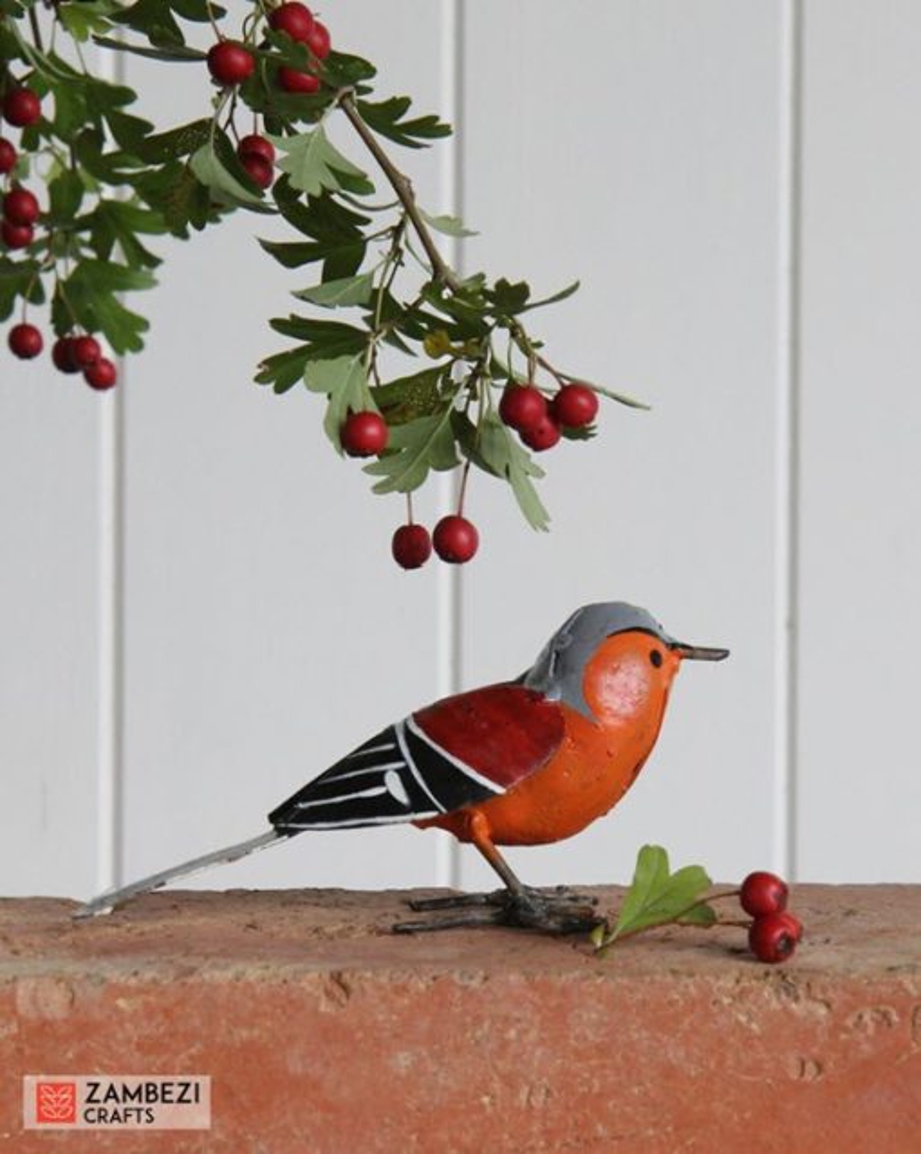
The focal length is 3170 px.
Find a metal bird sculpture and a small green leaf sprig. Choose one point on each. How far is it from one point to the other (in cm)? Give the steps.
Metal bird sculpture: at (499, 764), depth ≈ 69.8 cm
Small green leaf sprig: at (697, 907), depth ≈ 68.6 cm
Difference across the image ≈ 5.2 cm
Depth difference = 69.8 - 68.6 = 1.2 cm
Total distance = √(difference across the image² + depth difference²) = √(5.2² + 1.2²) = 5.3 cm
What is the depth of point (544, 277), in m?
0.996
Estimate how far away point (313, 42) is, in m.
0.628
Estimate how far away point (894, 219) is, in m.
0.992
